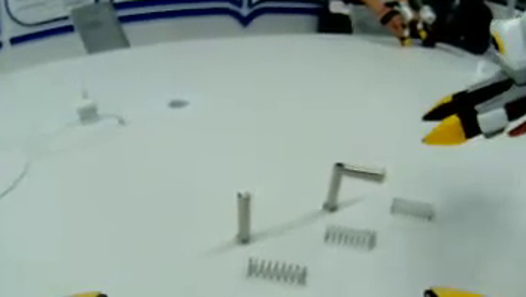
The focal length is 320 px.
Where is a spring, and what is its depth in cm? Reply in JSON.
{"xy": [277, 272], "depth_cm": 26.8}
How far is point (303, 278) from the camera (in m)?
0.263
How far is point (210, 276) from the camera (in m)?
0.260
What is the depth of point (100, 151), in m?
0.427
